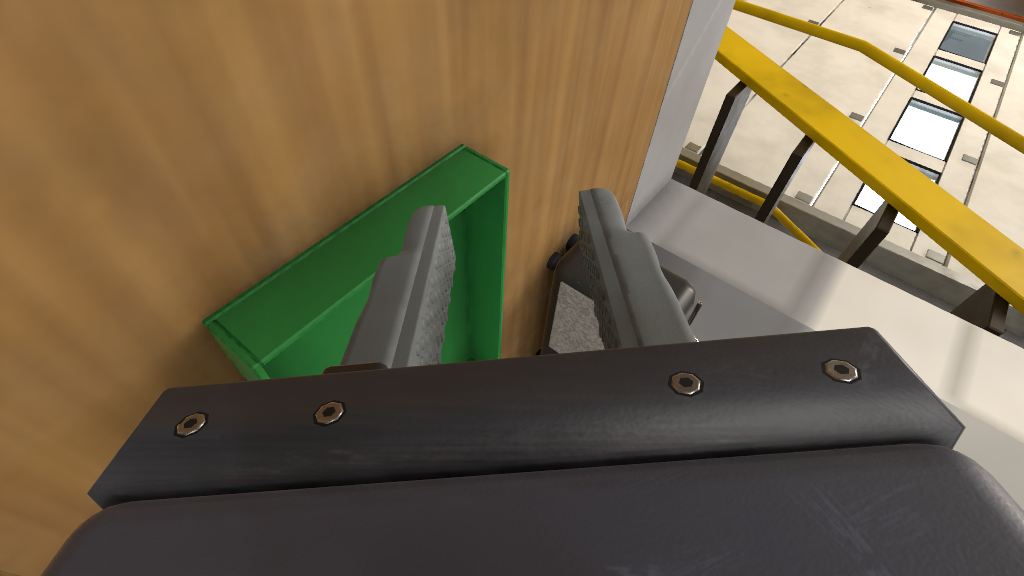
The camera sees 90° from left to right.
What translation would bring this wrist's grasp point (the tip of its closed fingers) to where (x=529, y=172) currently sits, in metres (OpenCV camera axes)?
(0.014, -0.076, 0.262)

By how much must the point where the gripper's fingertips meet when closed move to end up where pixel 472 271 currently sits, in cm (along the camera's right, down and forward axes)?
(-3.3, 0.7, 25.0)

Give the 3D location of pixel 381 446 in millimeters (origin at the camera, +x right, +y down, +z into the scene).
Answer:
(-17, 21, 68)

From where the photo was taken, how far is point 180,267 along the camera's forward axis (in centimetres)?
21.4

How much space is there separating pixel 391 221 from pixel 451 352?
0.221 metres

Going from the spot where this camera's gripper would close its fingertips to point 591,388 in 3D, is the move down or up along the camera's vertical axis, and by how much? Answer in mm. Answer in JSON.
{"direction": "down", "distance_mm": 34}

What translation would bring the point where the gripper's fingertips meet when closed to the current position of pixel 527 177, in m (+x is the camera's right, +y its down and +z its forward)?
(0.012, -0.072, 0.264)

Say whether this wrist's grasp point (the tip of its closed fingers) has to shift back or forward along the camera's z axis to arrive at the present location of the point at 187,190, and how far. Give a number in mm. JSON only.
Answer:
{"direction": "forward", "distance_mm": 37}

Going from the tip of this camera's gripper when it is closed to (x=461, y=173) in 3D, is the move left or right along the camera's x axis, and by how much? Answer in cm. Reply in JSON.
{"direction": "left", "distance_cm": 3.1}

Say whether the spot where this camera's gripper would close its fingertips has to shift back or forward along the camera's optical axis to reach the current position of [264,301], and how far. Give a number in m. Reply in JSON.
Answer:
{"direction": "forward", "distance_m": 0.081}

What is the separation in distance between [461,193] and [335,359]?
13.7 centimetres

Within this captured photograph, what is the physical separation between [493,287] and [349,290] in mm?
170

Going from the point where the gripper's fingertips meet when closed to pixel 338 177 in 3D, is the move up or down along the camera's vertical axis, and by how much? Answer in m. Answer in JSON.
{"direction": "up", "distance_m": 0.036}

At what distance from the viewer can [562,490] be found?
0.193 feet

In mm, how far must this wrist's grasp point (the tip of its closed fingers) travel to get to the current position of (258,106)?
122

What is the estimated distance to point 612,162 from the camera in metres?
0.575

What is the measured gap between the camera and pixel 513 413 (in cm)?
7.0

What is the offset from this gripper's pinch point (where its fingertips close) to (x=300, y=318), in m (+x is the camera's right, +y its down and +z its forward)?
(-0.099, 0.034, 0.076)

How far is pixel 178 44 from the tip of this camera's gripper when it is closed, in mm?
128

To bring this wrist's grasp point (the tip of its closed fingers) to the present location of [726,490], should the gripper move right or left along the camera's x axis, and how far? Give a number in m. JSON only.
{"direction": "right", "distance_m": 0.023}
